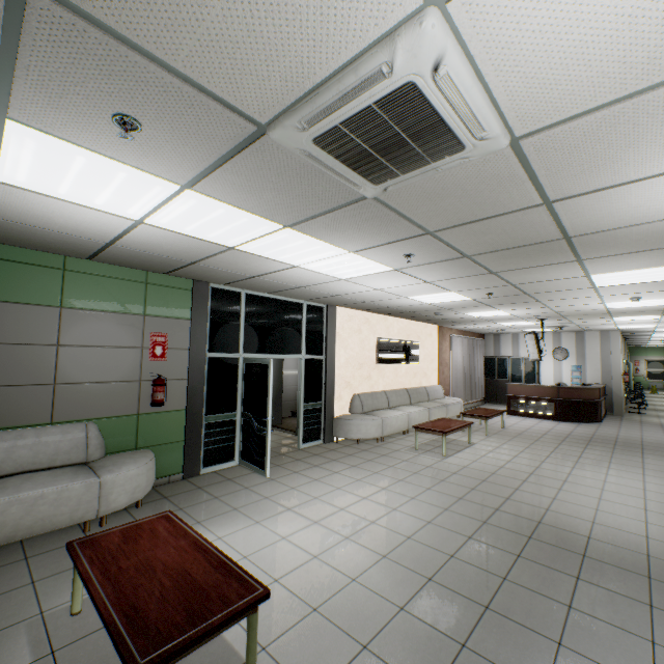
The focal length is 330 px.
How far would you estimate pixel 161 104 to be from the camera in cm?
168

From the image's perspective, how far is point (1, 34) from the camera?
4.35ft

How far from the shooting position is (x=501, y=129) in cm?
179

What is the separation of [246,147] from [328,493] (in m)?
4.62

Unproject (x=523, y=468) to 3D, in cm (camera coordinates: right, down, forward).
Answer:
(363, 259, 630)

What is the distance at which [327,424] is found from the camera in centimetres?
786

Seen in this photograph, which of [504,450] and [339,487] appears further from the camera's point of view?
[504,450]

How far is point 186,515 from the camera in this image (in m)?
4.20

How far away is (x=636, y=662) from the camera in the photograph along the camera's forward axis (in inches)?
89.2

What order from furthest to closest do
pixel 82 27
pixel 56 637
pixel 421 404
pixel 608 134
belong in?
pixel 421 404
pixel 56 637
pixel 608 134
pixel 82 27

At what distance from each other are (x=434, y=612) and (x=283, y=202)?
3.54 m

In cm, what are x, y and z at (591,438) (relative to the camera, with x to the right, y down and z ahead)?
(697, 285, 891)

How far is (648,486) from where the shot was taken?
553 cm

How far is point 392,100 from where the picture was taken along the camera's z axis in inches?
60.9

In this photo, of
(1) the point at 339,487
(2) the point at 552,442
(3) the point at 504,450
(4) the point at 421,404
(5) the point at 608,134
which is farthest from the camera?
(4) the point at 421,404

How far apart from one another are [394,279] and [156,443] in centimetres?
453

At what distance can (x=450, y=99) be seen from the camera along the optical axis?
154cm

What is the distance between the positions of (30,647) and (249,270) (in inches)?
164

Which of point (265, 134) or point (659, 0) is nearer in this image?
point (659, 0)

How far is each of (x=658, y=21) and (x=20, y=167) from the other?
3.52m

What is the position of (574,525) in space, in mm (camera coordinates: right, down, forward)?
(3021, 2413, 4141)

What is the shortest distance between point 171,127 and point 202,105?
291 mm

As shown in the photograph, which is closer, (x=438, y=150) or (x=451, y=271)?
(x=438, y=150)
